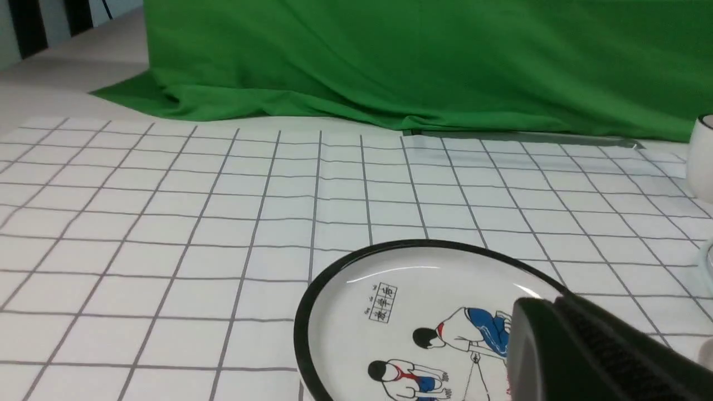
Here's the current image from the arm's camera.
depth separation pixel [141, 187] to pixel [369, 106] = 17 centimetres
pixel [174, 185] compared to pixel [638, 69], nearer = Pixel [174, 185]
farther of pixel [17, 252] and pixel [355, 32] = Pixel [355, 32]
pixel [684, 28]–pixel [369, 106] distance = 38 centimetres
